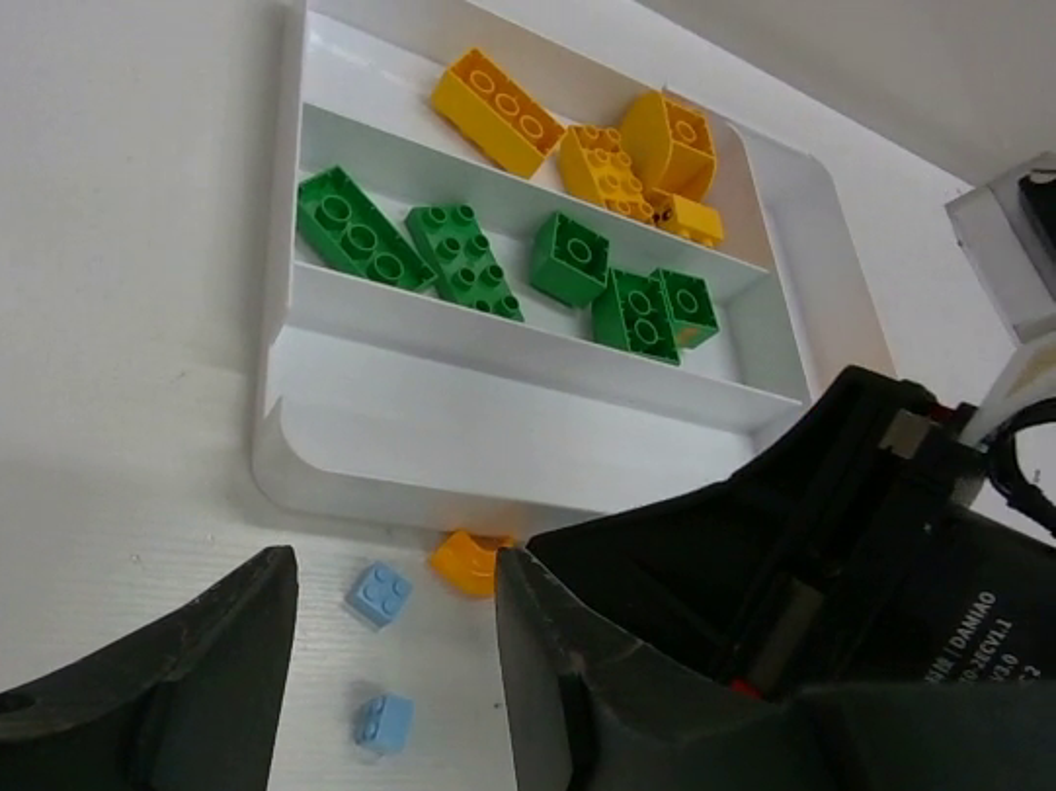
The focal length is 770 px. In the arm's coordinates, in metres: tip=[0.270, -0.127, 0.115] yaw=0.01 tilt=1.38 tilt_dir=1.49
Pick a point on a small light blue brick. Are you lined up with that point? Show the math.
Small light blue brick: pixel (381, 590)
Spot straight below the gripper: (260, 677)
Error right in the image ≈ 0.036 m
Error up in the image ≈ 0.032 m
Image right, in the arm's axes = (cos(yaw), sin(yaw)) = (cos(0.01), sin(0.01)) = (1.000, 0.010)
Image up, in the arm's axes = (-sin(yaw), cos(yaw)) = (-0.010, 1.000)
Move = error right × image right + error up × image up = 0.036 × (1.000, 0.010) + 0.032 × (-0.010, 1.000) = (0.036, 0.032) m
Goal = tip + move = (0.270, -0.127) + (0.036, 0.032) = (0.306, -0.095) m
Distance to move = √(0.036² + 0.032²) = 0.048 m
Lined up (within 0.02 m)? 0.048 ≥ 0.02, so no
